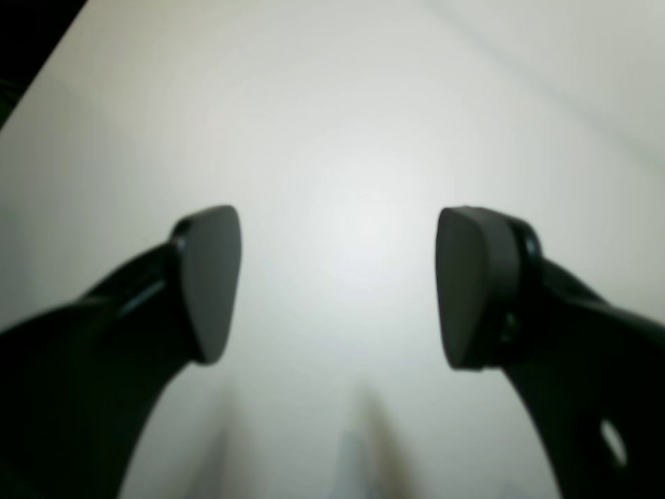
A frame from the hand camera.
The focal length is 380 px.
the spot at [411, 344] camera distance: 23.7 centimetres
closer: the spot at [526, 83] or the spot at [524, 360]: the spot at [524, 360]
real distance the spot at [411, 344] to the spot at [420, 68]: 21.0 centimetres
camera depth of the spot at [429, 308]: 24.3 centimetres
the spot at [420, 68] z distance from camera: 29.2 centimetres
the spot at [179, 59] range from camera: 30.4 centimetres
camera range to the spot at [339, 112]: 28.6 centimetres
